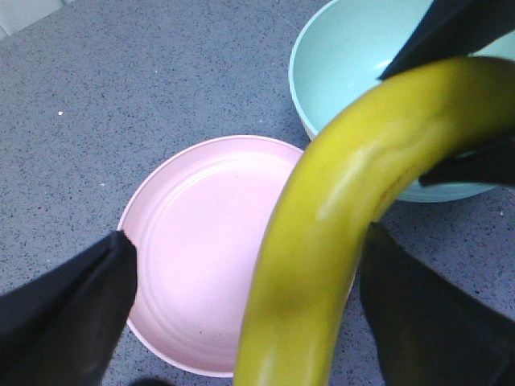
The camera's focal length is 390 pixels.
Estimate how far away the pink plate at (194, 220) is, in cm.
31.8
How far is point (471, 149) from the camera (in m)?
0.133
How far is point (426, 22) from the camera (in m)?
0.139
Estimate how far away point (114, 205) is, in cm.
37.6
